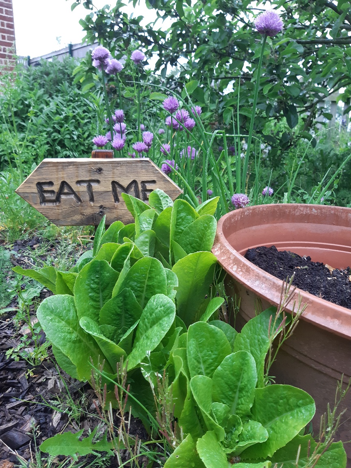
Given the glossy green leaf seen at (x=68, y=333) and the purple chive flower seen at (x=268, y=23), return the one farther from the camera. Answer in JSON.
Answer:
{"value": "purple chive flower"}
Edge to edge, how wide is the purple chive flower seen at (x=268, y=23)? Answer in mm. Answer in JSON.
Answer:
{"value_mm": 47}
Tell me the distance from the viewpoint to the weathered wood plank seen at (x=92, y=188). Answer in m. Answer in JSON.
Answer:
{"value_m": 0.81}
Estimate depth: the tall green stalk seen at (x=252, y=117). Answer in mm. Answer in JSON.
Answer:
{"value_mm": 768}
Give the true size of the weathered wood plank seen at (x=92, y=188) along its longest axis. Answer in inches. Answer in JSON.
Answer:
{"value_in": 11}
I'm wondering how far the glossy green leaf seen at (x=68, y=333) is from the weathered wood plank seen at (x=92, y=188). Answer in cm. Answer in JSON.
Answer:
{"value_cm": 32}
